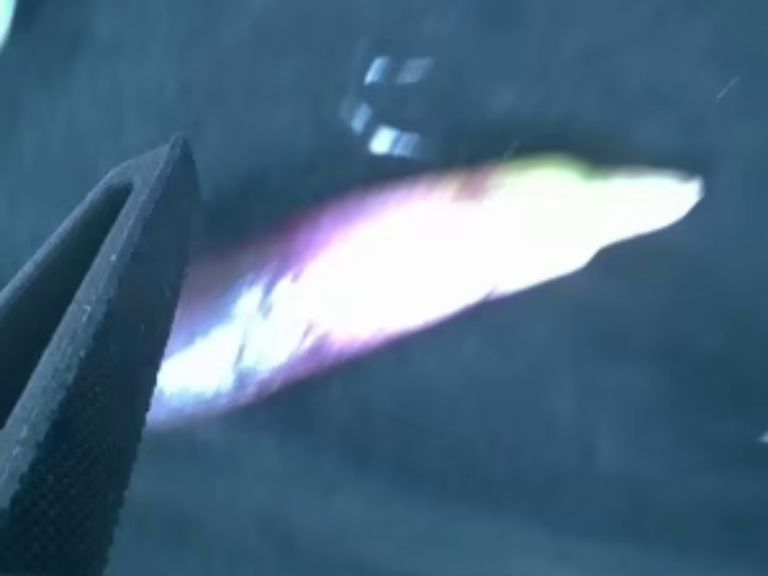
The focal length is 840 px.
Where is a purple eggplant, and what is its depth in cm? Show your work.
Pixel: (389, 263)
Endpoints: (380, 186), (434, 322)
Size in the image = √((434 - 380)² + (322 - 186)²) = 146 px
Physical size ≈ 3.5 cm
Distance from the camera = focal length × physical size / size in the image = 840 × 3.5 / 146 = 20.1 cm
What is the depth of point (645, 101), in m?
0.19
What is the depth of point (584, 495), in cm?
24.3
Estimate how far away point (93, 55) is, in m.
0.22
